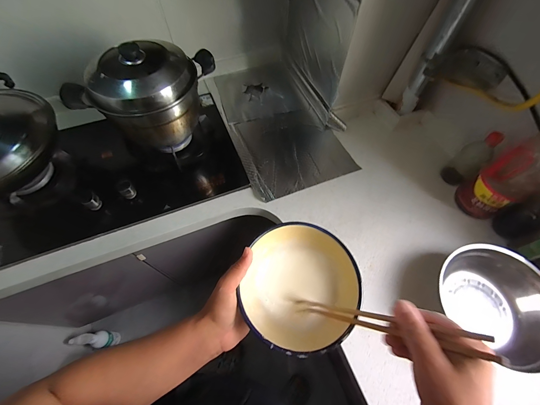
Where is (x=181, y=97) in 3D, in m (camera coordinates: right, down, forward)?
(-0.211, -0.251, 0.611)

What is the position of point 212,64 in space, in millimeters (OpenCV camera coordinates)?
(-147, -354, 656)

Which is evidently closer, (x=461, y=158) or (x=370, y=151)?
(x=461, y=158)

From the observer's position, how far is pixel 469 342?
0.240 m

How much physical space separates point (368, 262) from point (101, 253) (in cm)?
69.5

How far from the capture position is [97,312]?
1.268m

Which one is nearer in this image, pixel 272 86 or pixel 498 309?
pixel 498 309

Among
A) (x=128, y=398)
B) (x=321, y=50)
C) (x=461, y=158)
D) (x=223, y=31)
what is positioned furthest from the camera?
(x=223, y=31)

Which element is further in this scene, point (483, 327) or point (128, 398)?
point (483, 327)

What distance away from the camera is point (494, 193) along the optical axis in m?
0.645

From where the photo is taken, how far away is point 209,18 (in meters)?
0.908

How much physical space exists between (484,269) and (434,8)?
2.221 ft

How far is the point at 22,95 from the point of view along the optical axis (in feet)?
2.438

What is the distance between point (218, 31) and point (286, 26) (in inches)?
10.00

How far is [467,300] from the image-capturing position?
0.618m

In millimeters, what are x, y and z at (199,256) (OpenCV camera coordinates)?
(-270, 206, 980)

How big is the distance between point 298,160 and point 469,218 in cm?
53.2

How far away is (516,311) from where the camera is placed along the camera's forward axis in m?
0.596

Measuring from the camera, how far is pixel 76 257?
0.659 metres

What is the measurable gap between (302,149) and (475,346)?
68.4 centimetres

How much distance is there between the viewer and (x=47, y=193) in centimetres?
74.4

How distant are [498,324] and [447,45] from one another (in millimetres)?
703

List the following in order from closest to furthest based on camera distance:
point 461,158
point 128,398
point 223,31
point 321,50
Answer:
1. point 128,398
2. point 461,158
3. point 321,50
4. point 223,31
